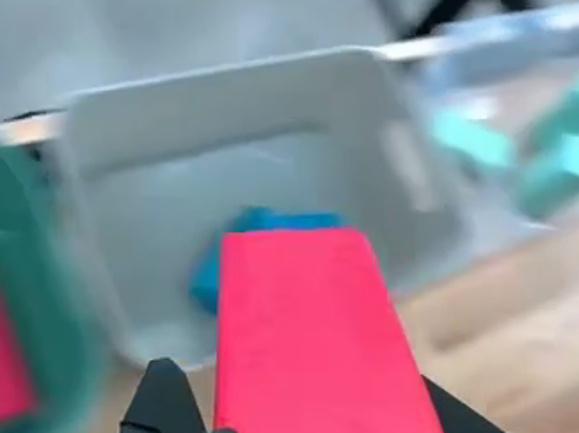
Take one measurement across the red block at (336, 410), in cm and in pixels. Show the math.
True size ≈ 2.8 cm
Edge pixels: (215, 420), (431, 403)
Size in the image = √((431 − 215)² + (420 − 403)²) = 217 px
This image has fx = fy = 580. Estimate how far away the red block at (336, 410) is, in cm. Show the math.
Distance from the camera = focal length × true size ÷ size in the image = 580 × 2.8 ÷ 217 = 7.5 cm
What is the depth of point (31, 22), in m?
1.23
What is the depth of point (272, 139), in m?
0.38
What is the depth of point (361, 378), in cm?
8.0
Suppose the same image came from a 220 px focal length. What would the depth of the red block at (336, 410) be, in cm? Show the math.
Distance from the camera = focal length × true size ÷ size in the image = 220 × 2.8 ÷ 217 = 2.8 cm
